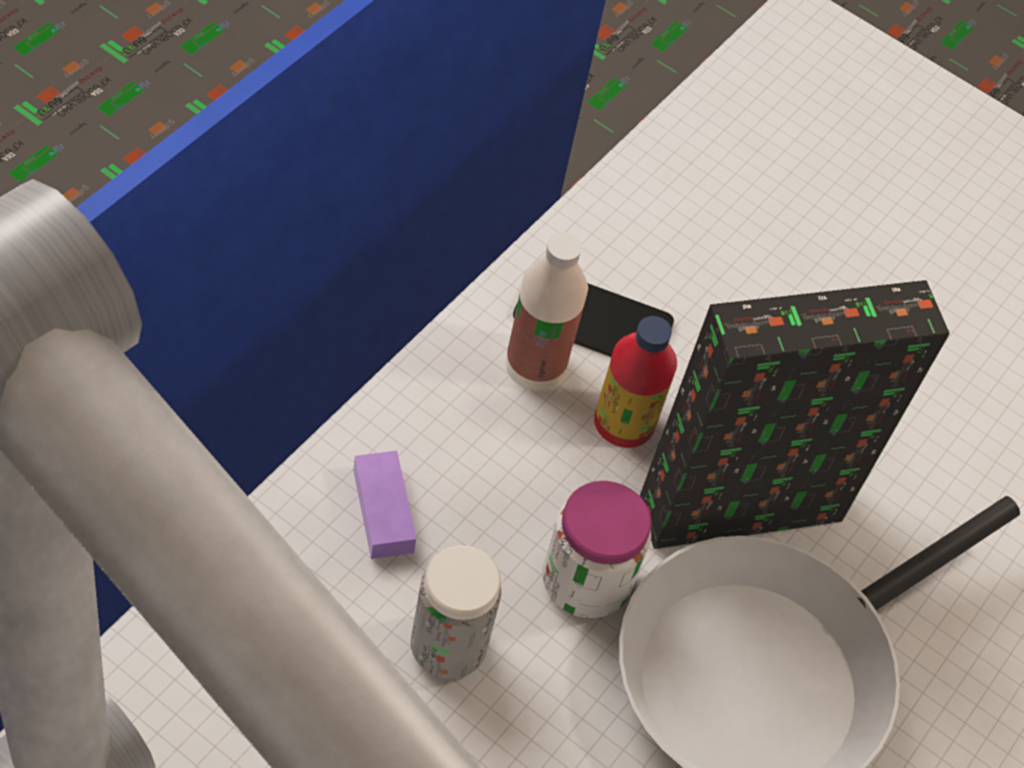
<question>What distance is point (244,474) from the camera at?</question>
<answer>216 cm.</answer>
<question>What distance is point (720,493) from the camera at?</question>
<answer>149 cm.</answer>
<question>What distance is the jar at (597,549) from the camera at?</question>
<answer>142 cm.</answer>
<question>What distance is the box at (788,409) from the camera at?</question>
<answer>139 cm.</answer>
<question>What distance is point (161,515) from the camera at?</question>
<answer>71 cm.</answer>
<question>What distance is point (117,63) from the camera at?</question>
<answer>301 cm.</answer>
